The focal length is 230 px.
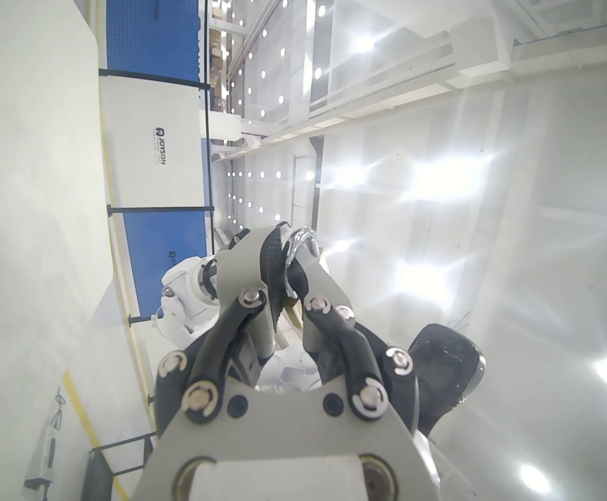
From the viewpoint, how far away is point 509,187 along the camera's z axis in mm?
3044

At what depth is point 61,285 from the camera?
33.8 centimetres

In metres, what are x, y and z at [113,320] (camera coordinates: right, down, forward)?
(-2.098, 0.800, 2.523)

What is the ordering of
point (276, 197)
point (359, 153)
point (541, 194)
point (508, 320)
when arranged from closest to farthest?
point (541, 194) → point (508, 320) → point (359, 153) → point (276, 197)

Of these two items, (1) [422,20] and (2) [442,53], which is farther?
(2) [442,53]

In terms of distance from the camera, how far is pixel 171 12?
215.1 centimetres

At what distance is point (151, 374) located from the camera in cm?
354.7

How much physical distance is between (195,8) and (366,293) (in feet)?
18.220

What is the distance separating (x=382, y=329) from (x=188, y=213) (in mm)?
4506

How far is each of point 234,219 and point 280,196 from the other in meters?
3.383

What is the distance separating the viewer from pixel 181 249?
9.956 feet

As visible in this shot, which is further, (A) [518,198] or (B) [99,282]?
(A) [518,198]

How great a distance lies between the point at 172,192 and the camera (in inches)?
108.53

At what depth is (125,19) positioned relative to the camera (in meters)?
2.023

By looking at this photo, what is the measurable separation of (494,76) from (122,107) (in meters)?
4.998

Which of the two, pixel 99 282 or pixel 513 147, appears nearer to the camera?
pixel 99 282

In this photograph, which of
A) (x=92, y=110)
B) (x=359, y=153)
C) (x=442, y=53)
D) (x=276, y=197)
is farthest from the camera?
(x=276, y=197)

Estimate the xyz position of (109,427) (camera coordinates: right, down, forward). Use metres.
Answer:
(-1.702, 1.624, 1.914)

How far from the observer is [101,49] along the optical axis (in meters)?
2.035

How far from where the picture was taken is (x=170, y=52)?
2.273m

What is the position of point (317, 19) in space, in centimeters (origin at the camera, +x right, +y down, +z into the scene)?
(63.7, -660.8, 609.3)

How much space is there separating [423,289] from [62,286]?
4828mm

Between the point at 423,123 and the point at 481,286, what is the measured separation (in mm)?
3084
